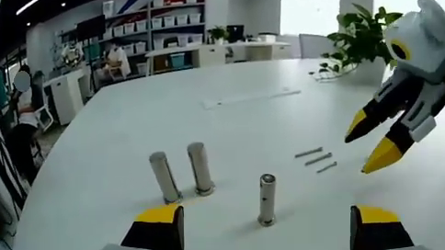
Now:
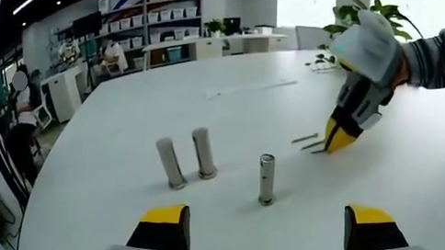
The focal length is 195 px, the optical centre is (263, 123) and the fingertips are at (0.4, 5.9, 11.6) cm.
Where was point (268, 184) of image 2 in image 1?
[269, 205]
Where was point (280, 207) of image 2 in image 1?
[281, 227]
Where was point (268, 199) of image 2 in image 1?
[269, 220]
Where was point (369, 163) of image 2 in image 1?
[375, 179]
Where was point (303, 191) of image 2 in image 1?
[306, 211]
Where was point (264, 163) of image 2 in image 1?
[264, 184]
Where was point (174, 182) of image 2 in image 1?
[169, 198]
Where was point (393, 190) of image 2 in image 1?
[400, 207]
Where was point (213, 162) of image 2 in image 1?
[211, 177]
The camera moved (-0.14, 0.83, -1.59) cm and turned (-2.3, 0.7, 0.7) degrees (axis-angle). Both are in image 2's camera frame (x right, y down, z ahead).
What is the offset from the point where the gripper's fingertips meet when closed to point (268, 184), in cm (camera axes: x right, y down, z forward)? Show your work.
In image 1: (269, 205)
Lens distortion: too large to triangulate
Depth by eye ≈ 19.2 cm
Right of the camera ≈ 0.5 cm
Down from the camera ≈ 6.2 cm
Offset = (right, down, depth) - fingertips = (0.5, 6.2, 19.2) - (0.4, 5.9, 11.6) = (0.1, 0.3, 7.6) cm
Would the fingertips close on that exact spot? no
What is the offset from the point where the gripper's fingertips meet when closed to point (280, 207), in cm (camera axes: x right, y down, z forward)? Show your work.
In image 1: (281, 227)
Lens distortion: too large to triangulate
Depth by eye ≈ 20.3 cm
Right of the camera ≈ 2.0 cm
Down from the camera ≈ 9.4 cm
Offset = (right, down, depth) - fingertips = (2.0, 9.4, 20.3) - (0.4, 5.9, 11.6) = (1.6, 3.5, 8.7) cm
Would the fingertips close on that exact spot? no
